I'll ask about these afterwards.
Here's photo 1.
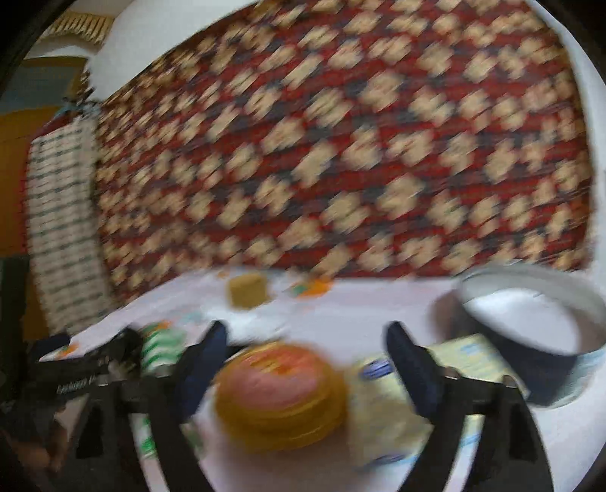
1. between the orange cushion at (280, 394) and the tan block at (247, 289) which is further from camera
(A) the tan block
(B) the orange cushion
(A)
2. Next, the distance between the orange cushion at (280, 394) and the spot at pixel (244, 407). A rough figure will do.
3 centimeters.
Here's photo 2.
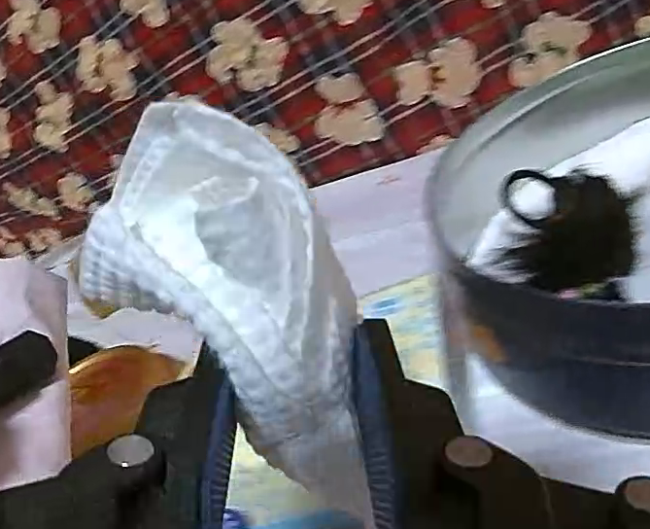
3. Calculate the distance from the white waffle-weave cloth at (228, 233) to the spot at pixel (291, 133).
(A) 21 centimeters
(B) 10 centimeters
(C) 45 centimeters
(C)
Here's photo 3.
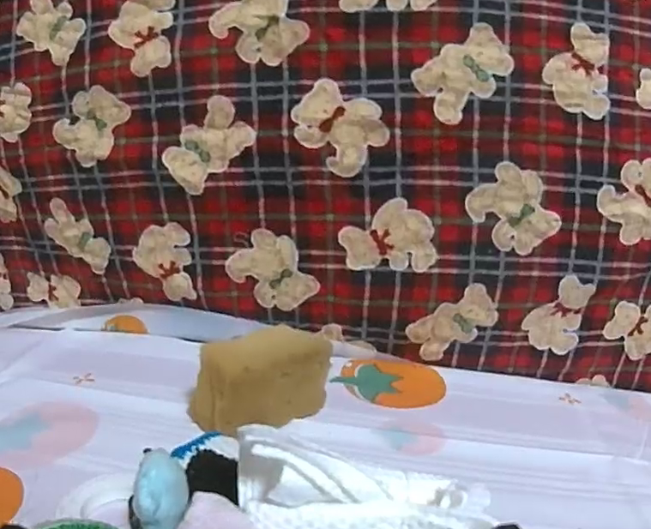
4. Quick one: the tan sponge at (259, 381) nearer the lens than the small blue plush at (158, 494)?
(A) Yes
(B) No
(B)
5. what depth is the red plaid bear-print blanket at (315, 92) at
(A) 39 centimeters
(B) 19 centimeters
(A)
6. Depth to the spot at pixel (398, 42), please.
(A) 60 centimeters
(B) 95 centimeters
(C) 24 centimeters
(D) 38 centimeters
(D)
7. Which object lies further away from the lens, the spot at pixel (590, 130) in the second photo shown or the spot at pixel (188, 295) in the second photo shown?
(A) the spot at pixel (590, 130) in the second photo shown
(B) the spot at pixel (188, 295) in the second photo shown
(A)
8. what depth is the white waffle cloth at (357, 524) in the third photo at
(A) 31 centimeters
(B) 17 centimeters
(B)
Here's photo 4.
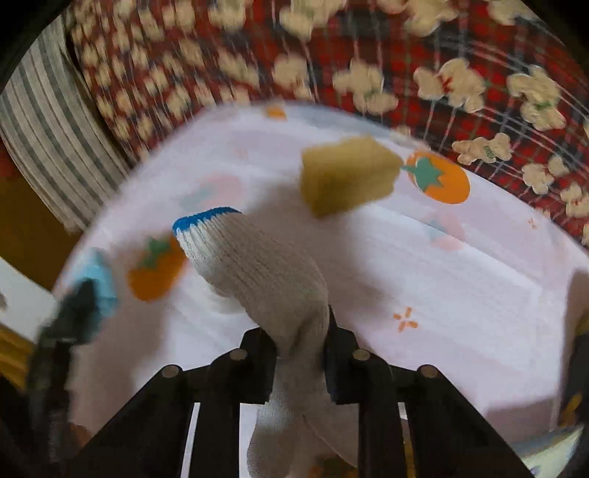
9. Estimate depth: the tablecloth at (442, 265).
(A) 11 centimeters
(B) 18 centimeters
(B)
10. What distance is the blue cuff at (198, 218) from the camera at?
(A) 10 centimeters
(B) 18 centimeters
(A)
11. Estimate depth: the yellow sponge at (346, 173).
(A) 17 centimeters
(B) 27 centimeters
(A)
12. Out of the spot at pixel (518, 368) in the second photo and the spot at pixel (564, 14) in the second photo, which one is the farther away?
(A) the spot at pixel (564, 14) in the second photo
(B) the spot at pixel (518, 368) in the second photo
(A)
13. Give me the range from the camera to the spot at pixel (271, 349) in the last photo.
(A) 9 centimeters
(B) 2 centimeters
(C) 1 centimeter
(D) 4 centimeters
(A)
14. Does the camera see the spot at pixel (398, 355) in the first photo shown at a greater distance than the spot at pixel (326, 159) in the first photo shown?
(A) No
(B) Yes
(A)
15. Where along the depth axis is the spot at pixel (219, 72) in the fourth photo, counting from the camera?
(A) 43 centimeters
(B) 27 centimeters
(B)
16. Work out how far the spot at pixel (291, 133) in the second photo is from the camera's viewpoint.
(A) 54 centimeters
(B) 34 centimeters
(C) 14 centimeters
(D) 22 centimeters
(A)
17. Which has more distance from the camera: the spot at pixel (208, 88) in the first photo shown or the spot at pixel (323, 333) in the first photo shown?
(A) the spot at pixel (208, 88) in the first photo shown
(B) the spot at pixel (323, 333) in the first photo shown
(A)
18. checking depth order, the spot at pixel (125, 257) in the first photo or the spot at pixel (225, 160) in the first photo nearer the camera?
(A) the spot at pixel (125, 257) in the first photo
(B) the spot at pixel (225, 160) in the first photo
(B)
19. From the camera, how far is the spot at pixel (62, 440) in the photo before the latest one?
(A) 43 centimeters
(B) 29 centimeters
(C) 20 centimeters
(B)
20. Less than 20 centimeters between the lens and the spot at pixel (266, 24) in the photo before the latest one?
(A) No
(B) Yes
(A)
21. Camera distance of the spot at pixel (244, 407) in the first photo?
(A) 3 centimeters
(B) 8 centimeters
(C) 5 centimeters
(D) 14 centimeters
(D)
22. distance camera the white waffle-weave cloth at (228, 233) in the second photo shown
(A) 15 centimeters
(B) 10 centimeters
(B)
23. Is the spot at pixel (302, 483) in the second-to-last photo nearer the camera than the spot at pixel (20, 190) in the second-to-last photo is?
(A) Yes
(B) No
(A)
